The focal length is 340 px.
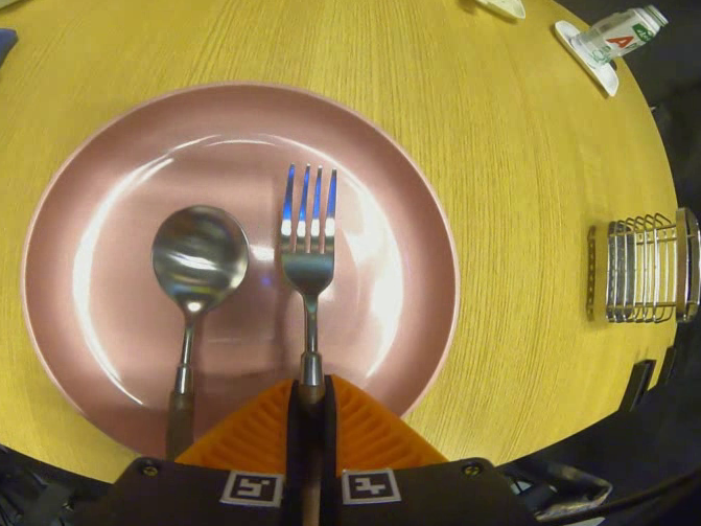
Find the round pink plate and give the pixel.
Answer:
(110, 174)

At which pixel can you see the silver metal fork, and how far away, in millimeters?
[308,247], 150 millimeters

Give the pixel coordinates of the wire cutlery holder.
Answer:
[648, 268]

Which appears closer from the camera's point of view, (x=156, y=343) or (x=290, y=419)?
(x=290, y=419)

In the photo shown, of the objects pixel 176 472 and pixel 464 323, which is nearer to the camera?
pixel 176 472

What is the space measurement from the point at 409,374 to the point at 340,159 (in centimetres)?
12.8

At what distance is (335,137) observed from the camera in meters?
0.157

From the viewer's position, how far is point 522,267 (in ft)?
0.748

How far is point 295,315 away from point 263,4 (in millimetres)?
243

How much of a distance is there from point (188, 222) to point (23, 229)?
0.113 meters

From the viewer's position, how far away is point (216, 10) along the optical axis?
16.0 centimetres

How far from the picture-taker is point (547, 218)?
24.3cm

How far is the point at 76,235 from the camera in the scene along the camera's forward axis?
0.391ft

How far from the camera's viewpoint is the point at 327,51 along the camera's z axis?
7.33 inches

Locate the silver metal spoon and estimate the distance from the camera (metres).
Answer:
(197, 263), 0.121 metres

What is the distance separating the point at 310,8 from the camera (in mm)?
184

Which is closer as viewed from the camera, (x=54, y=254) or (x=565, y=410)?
(x=54, y=254)

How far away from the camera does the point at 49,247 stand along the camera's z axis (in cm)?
10.6

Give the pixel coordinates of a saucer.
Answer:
[604,77]

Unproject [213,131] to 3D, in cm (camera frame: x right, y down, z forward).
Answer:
(-6.5, -7.3, 14.4)

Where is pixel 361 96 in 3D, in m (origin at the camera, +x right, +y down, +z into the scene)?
(0.010, -0.120, 0.193)

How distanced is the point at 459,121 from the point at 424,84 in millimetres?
40
